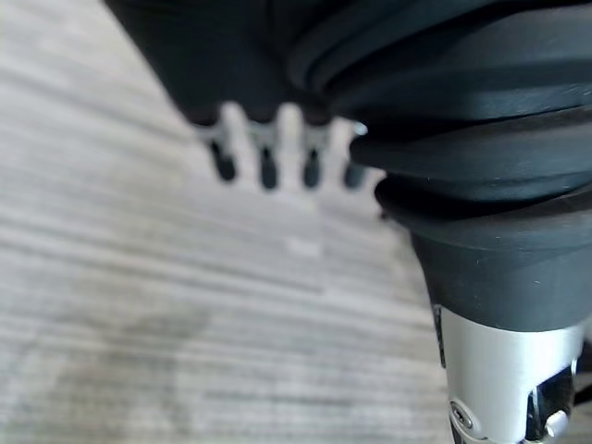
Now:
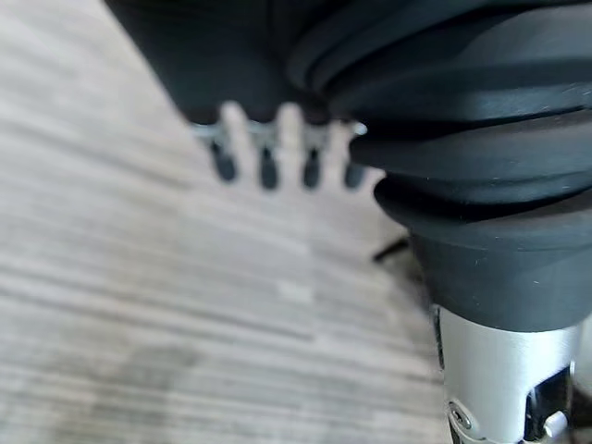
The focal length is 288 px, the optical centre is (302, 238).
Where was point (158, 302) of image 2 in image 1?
[168, 255]
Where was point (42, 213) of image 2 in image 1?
[36, 164]
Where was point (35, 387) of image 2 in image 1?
[50, 337]
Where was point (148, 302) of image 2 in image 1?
[157, 255]
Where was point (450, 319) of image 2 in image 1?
on the gripper
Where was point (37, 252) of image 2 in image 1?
[36, 205]
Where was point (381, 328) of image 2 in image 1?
[389, 282]
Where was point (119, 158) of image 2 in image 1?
[112, 109]
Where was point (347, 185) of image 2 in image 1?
on the gripper
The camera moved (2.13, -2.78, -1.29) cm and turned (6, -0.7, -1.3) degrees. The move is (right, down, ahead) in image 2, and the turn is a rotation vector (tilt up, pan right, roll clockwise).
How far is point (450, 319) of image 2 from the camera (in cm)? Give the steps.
Same point in image 1: it moves with the camera, so can't triangulate
Depth ≈ 10.4 cm
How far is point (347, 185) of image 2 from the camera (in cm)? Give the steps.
Same point in image 1: it moves with the camera, so can't triangulate
Depth ≈ 15.5 cm
